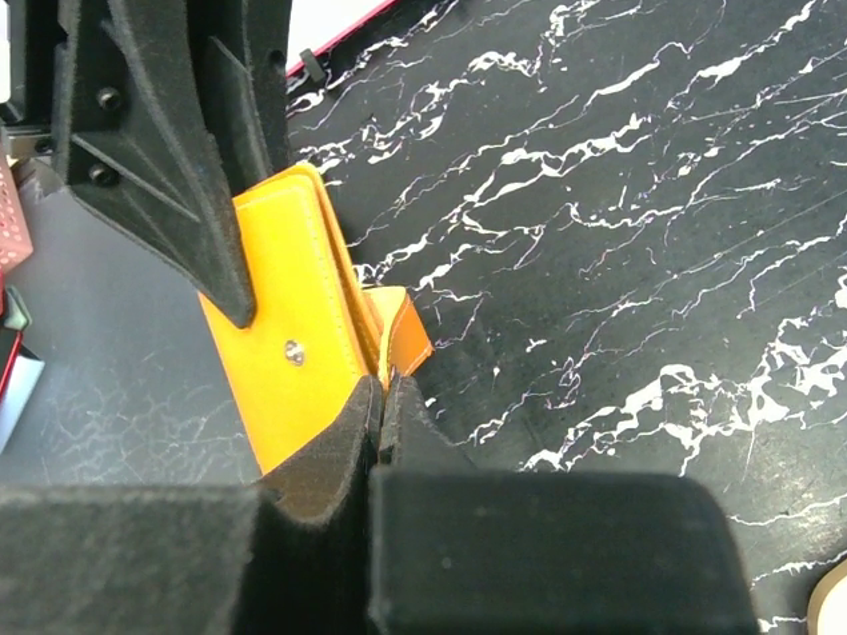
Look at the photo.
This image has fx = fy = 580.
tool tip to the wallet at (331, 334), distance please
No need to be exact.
Around 3 cm, I'd say.
